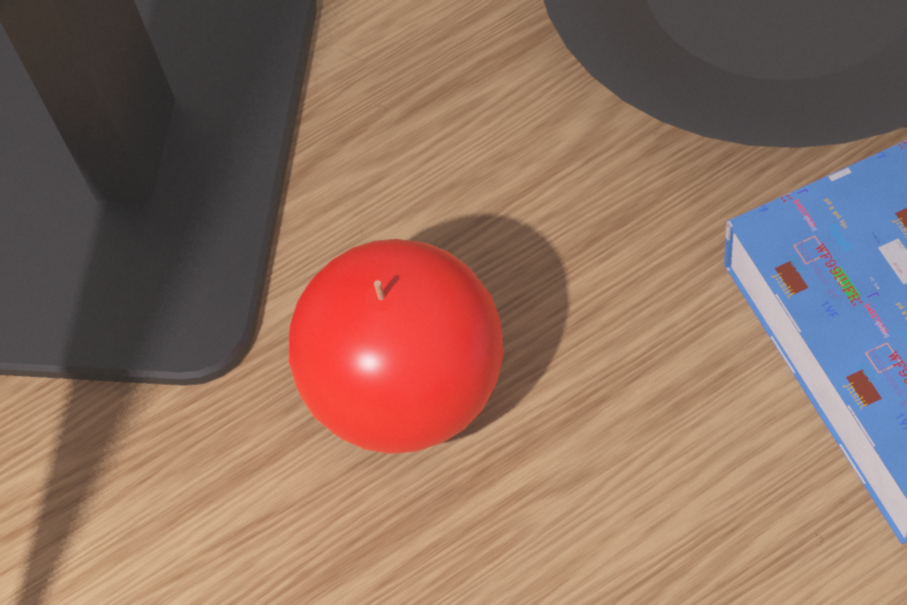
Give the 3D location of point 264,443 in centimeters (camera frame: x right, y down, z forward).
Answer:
(-7.6, 5.7, 68.9)

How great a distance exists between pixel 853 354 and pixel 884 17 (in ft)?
0.616

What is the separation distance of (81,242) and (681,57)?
27.3 centimetres

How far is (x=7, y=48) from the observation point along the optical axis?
2.599 ft

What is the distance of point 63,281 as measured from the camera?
0.726 meters

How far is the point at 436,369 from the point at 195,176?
0.179m

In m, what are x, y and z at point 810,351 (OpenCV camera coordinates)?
(0.136, 0.019, 0.653)

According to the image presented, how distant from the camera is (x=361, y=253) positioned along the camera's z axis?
2.119ft

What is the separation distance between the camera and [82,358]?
2.317 ft

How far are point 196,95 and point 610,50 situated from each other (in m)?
0.186

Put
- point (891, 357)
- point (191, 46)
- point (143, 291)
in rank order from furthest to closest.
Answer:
point (191, 46), point (143, 291), point (891, 357)

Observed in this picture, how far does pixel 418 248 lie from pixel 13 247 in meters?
0.197

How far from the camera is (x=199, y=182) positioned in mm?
743

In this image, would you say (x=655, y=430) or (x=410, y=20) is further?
(x=410, y=20)

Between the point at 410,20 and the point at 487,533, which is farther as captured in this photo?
the point at 410,20

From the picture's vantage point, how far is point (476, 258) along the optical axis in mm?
721

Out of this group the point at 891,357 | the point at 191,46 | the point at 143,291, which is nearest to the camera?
the point at 891,357

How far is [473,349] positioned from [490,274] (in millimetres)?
89

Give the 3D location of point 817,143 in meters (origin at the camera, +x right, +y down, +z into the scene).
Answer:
(0.150, -0.066, 0.706)

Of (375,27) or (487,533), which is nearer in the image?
(487,533)

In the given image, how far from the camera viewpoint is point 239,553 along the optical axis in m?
0.667

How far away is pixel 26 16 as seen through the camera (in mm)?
633

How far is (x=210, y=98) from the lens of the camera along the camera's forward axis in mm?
765
